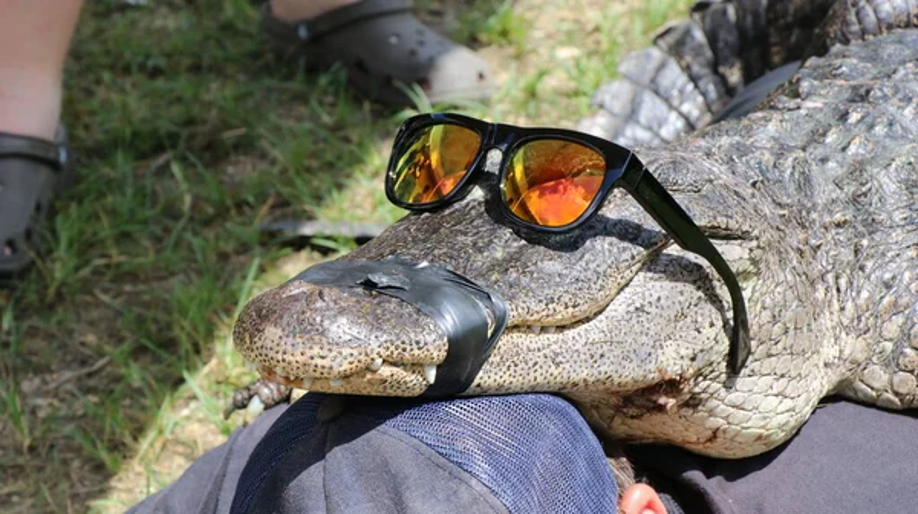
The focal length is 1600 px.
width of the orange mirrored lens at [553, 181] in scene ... 0.057 m
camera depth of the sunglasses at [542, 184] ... 0.855 m
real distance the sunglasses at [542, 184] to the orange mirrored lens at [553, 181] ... 0.006 m
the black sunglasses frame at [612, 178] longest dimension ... 0.192 m
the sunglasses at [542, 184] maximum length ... 0.199 m
